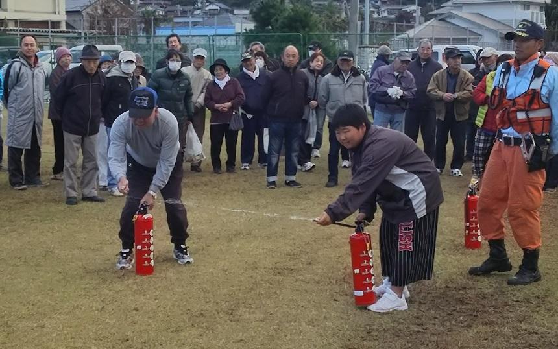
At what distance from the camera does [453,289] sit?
6.05 metres

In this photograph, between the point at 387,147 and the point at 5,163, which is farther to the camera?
the point at 5,163

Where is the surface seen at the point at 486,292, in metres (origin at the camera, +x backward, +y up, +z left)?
(-5.95, -0.97, -1.71)

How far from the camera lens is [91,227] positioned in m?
8.18

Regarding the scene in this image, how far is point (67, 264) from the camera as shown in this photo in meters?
6.76

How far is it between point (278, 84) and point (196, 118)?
2.06 meters

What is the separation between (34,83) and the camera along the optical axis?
400 inches

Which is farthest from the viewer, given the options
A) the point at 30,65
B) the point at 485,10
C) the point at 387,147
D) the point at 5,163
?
the point at 485,10

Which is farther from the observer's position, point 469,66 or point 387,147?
point 469,66

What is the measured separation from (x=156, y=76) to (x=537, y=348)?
722cm

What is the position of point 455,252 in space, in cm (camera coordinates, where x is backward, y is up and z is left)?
(-716, -77, -175)

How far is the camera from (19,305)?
5.64m

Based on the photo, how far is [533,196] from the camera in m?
5.89

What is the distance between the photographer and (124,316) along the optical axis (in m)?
5.38

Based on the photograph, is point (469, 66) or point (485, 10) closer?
point (469, 66)

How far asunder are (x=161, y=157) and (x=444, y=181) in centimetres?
599

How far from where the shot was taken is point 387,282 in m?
5.80

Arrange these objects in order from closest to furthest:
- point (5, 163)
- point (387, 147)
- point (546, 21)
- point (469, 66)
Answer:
point (387, 147) → point (5, 163) → point (469, 66) → point (546, 21)

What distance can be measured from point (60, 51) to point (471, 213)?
688 cm

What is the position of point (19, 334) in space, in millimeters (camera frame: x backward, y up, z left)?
(-5055, -1118, 1812)

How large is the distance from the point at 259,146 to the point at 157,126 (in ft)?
20.3

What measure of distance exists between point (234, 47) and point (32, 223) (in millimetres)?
15884

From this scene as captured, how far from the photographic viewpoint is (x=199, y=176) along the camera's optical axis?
37.5 feet
